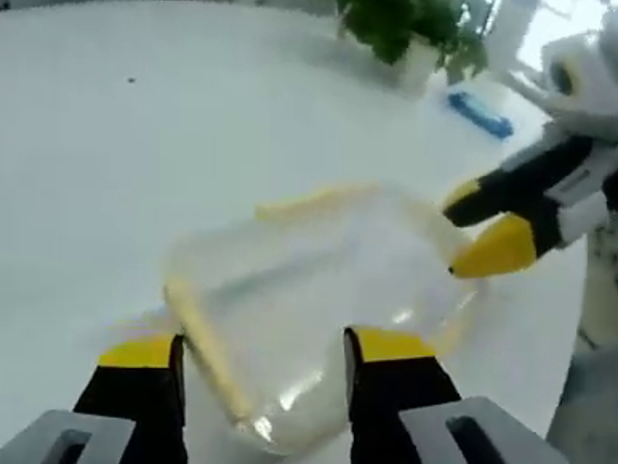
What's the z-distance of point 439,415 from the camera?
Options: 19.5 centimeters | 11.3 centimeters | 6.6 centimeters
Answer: 6.6 centimeters
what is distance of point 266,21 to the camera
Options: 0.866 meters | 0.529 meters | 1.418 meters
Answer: 0.866 meters
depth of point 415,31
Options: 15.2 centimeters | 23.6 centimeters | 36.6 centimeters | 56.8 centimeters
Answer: 56.8 centimeters
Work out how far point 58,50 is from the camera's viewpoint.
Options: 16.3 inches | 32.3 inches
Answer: 16.3 inches
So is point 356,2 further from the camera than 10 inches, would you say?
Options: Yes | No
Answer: Yes
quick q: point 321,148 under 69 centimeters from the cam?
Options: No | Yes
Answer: Yes
